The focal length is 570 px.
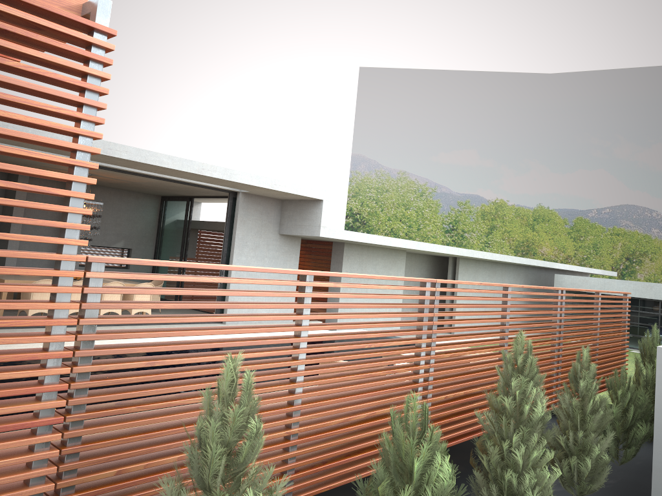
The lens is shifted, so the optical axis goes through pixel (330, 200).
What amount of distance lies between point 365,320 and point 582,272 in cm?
1887

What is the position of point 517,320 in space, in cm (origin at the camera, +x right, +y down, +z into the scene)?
(238, 154, 729)

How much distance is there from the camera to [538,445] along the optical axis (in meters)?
5.32

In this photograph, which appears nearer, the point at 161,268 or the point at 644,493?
the point at 644,493

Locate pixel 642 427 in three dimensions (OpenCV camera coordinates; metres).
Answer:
(4.41, 3.23, 8.10)

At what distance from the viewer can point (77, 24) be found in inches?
123

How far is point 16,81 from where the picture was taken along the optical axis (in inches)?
113

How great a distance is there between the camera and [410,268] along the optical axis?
73.7 feet

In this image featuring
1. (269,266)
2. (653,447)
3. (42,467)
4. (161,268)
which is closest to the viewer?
(42,467)

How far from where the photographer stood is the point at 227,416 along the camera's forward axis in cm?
293

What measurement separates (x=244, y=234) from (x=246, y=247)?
355 millimetres

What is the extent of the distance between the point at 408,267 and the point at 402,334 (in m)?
17.2

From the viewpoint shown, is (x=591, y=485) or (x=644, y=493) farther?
(x=644, y=493)

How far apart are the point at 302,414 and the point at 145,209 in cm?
1431

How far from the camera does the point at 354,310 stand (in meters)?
17.6

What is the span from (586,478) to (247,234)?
960 centimetres

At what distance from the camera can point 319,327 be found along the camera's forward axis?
14.8 feet

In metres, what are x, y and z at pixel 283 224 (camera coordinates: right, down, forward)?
(-1.26, 0.64, 15.11)

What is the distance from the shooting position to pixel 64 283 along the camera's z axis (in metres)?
3.07

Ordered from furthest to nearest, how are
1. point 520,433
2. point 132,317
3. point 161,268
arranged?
point 161,268, point 520,433, point 132,317

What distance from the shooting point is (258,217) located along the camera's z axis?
1466cm

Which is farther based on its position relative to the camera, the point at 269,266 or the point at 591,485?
the point at 269,266

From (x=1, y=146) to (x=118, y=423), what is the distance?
167 centimetres
